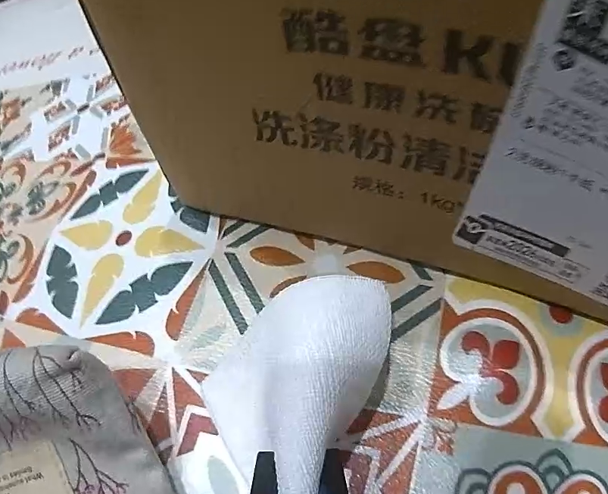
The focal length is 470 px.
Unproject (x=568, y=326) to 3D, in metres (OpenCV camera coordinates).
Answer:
(0.095, 0.024, 0.146)

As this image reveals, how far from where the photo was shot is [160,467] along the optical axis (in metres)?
0.126

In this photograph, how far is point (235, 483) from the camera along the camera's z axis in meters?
0.127

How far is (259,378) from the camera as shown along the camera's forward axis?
0.128 meters

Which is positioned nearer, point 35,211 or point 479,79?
point 479,79

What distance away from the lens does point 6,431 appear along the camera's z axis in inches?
4.29

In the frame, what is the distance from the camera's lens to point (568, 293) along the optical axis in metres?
0.140

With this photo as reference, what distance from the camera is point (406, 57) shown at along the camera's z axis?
0.326 feet

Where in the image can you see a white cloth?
(312, 366)

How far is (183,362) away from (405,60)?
0.387 feet

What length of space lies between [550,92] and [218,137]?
9.9 cm

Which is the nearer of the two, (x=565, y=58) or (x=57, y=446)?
(x=565, y=58)

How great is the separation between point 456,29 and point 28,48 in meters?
0.439

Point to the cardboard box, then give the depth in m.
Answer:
(365, 46), 0.101 m

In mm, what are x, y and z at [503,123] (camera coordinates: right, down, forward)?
(47, -31, 102)

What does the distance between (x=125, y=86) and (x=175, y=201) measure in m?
0.071

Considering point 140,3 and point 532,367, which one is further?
point 532,367

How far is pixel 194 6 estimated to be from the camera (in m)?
0.106

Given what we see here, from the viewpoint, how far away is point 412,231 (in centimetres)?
15.1
